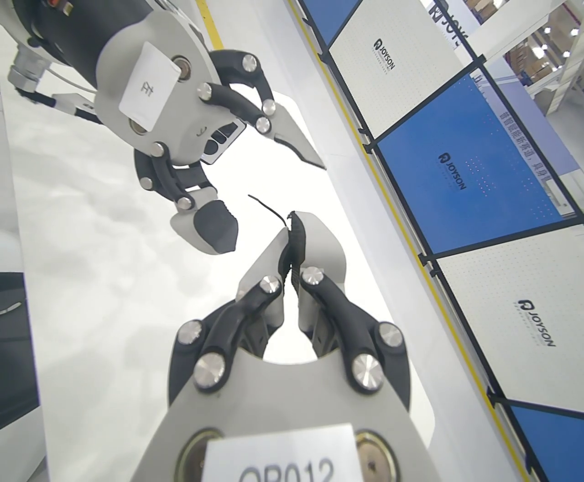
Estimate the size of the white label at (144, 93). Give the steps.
True span ≈ 3.8 cm
Opposite edges: (132, 119), (164, 54)
Apparent span = sqrt((164 - 132)^2 + (119 - 54)^2) = 72 px
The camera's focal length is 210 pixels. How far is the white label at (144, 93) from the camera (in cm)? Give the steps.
Depth = focal length * true span / apparent span = 210 * 3.8 / 72 = 11.1 cm
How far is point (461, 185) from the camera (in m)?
1.792
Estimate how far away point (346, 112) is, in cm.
221.5
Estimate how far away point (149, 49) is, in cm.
10.1
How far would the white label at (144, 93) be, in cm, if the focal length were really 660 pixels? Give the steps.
Depth = focal length * true span / apparent span = 660 * 3.8 / 72 = 34.8 cm
